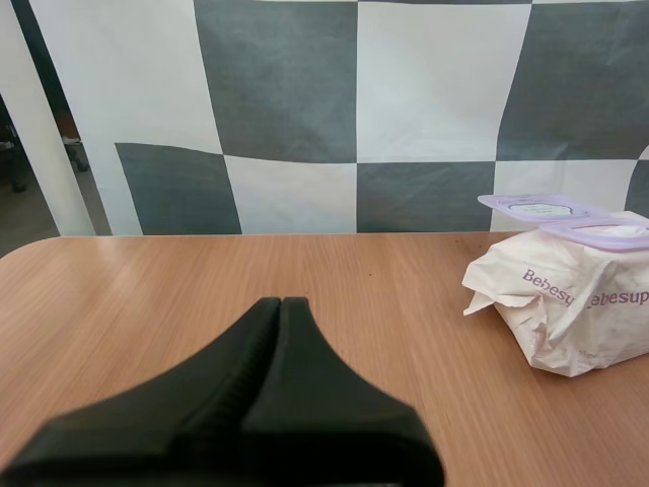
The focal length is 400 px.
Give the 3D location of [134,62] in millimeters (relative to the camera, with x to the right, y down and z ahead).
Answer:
(-208, -189, 411)

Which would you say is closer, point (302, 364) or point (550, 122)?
point (302, 364)

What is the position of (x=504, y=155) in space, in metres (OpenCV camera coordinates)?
(0.193, -0.096, 0.438)

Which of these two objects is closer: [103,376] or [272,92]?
[103,376]

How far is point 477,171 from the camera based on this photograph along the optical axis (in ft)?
1.456

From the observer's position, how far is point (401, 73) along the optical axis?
401 mm

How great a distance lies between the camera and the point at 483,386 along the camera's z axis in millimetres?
275

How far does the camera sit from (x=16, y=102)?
424 mm

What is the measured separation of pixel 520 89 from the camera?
15.55 inches

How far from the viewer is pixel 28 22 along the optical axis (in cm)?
40.3

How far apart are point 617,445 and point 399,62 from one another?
0.359m

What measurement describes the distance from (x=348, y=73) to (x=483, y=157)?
0.574 ft

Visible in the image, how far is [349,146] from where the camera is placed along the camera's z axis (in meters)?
0.434

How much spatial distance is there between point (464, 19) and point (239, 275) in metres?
0.325

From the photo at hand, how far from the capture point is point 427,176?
1.458ft

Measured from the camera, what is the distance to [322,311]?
34.7 cm

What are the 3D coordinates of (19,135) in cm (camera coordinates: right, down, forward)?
(-35.6, -12.1, 44.6)

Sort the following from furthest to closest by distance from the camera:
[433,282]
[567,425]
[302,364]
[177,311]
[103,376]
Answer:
[433,282]
[177,311]
[103,376]
[567,425]
[302,364]

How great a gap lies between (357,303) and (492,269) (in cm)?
11.9

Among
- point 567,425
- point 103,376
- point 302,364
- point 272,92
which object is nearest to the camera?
point 302,364

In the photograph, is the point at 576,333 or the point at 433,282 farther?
the point at 433,282

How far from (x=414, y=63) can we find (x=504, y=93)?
98mm

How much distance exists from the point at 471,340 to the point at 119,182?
1.464 feet
